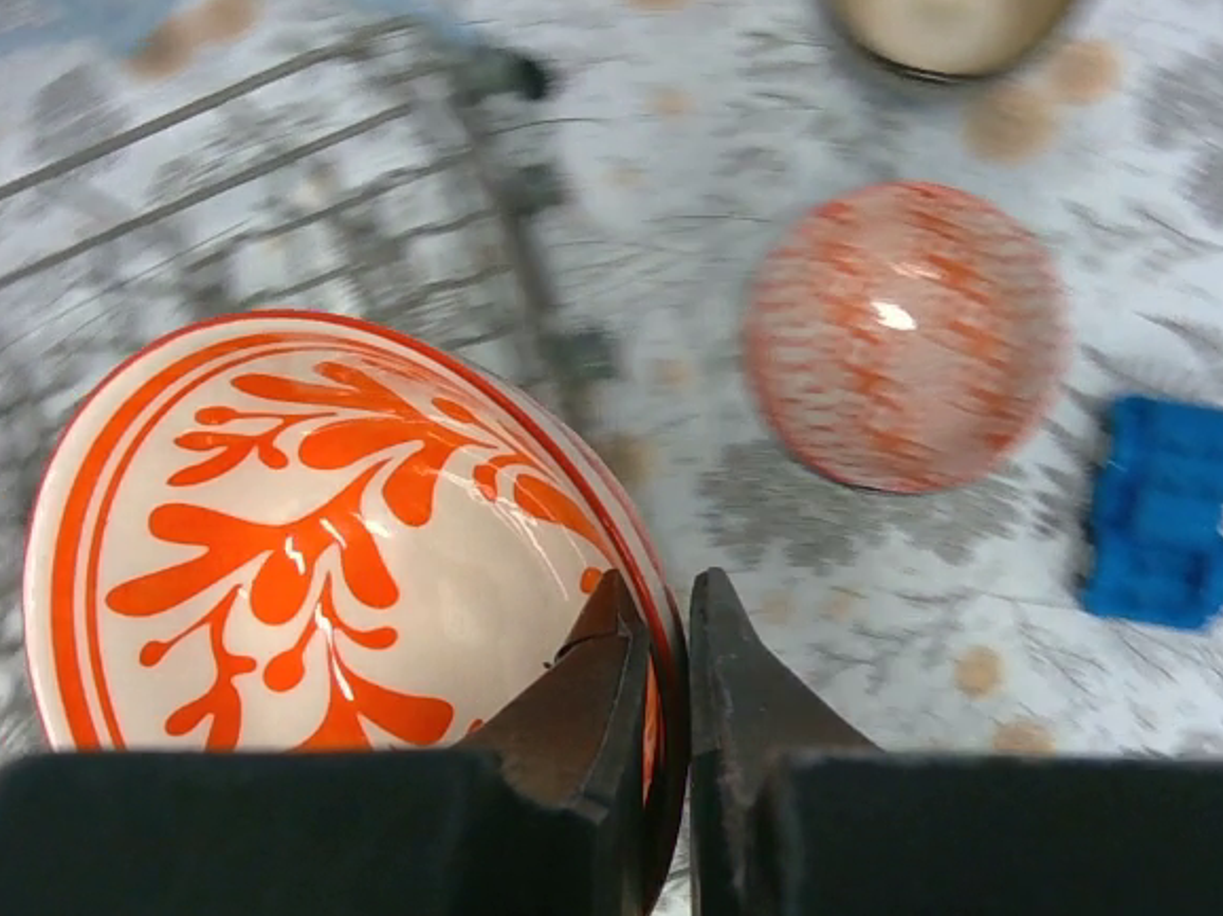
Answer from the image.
Prompt: Would a 20 cm slot accommodate the red-and-white patterned bowl at 906,339 widthwise?
A. Yes
B. No
Response: A

Prompt: I want to know how far the red-and-white patterned bowl at 906,339 is from the camera.
A. 131 cm
B. 72 cm
C. 39 cm
Response: C

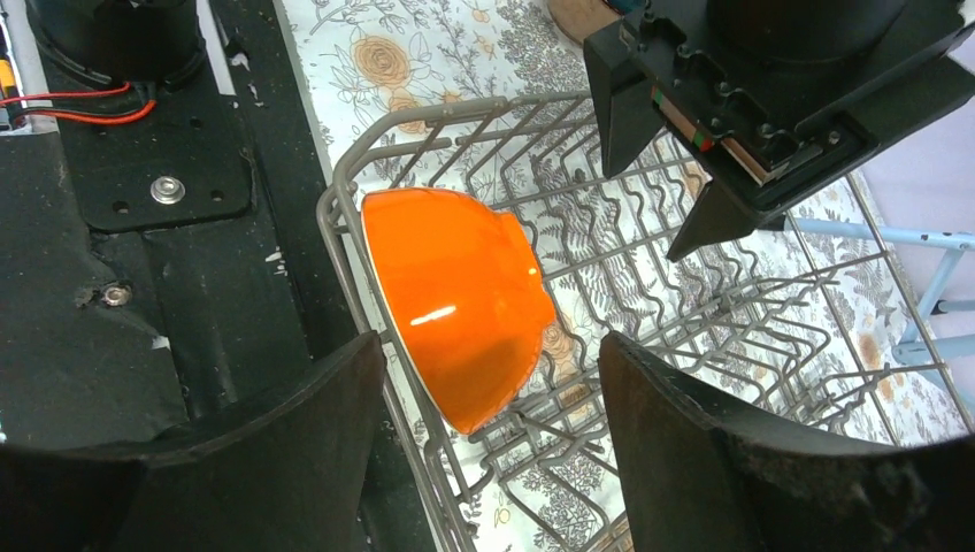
Prompt: I want to know how far the floral cloth at 397,54 is from the camera.
A. 34 cm
B. 72 cm
Response: A

